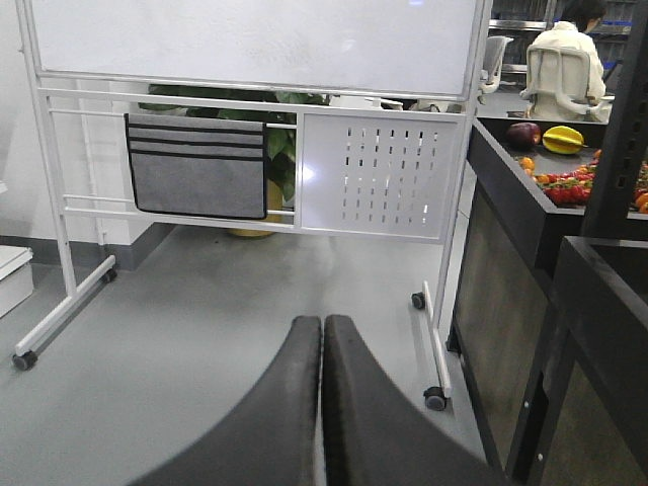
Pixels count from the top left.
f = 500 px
what depth is the spot at pixel (375, 463) at
Answer in a sentence.
Relative to the camera, the spot at pixel (375, 463) sits at a depth of 0.2 feet.
Camera-to-spot at pixel (325, 192) range? Answer in a sentence.
Measured from the camera, the spot at pixel (325, 192) is 4.8 feet away.
The spot at pixel (99, 180) and the spot at pixel (592, 352): which is further from the camera? Answer in a sentence.
Of the spot at pixel (99, 180) and the spot at pixel (592, 352), the one with the larger depth is the spot at pixel (99, 180).
how far away is the spot at pixel (410, 280) from the camera in this shot
Answer in a sentence.
From the viewpoint of this photo, the spot at pixel (410, 280) is 6.8 feet away.
Estimate how far from the lens the spot at pixel (55, 264) is. Answer in a sentence.
The estimated depth of the spot at pixel (55, 264) from the camera is 6.8 feet.
Estimate how far from the lens the spot at pixel (102, 181) is. Answer in a sentence.
The distance from the camera to the spot at pixel (102, 181) is 6.2 feet.
